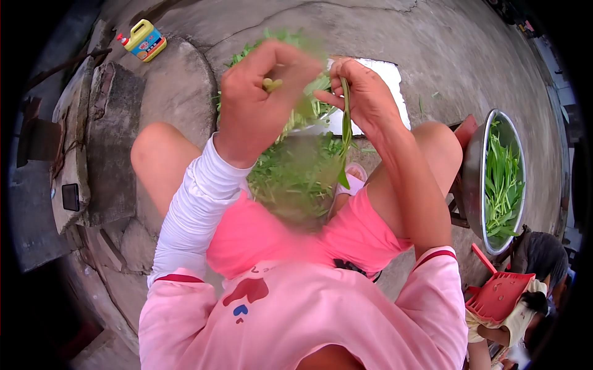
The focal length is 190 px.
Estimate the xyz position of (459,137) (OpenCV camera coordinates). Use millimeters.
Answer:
(435, -131, 354)

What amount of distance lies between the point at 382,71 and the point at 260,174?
1.972 feet

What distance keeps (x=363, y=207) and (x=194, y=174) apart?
0.958 ft

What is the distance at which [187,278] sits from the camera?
0.596ft

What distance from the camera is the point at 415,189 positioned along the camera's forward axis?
0.694 ft

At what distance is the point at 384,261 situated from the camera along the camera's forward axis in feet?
1.18

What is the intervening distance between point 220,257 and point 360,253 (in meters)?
0.28

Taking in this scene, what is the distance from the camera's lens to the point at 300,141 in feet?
2.01

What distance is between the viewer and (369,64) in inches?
22.63

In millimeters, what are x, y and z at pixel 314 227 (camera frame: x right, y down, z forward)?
(57, 143, 636)

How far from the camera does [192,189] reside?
0.18 m

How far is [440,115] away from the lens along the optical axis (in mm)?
616

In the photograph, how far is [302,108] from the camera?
0.48 meters

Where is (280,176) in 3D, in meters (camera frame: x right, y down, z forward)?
(-0.052, -0.029, 0.596)

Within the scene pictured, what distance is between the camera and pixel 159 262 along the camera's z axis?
7.42 inches

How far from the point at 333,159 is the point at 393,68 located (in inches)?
18.26
